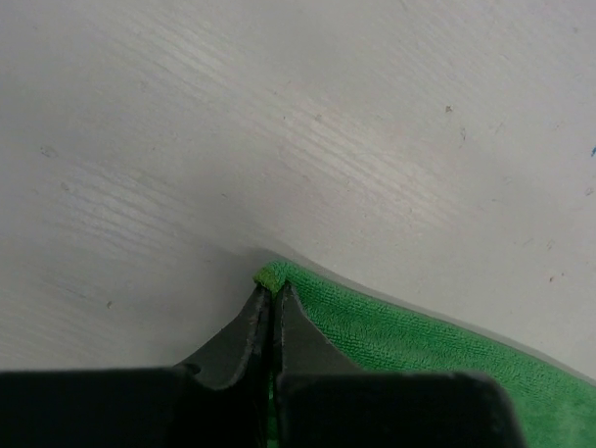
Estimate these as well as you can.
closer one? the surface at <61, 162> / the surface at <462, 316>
The surface at <61, 162>.
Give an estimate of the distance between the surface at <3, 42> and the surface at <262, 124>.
8.9cm.
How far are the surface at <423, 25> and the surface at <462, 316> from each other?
12.8cm.
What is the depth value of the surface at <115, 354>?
15.5cm.
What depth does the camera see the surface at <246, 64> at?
13.9cm.
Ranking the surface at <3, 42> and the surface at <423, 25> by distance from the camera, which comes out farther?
The surface at <423, 25>.
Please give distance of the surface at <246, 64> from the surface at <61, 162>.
7.5cm.
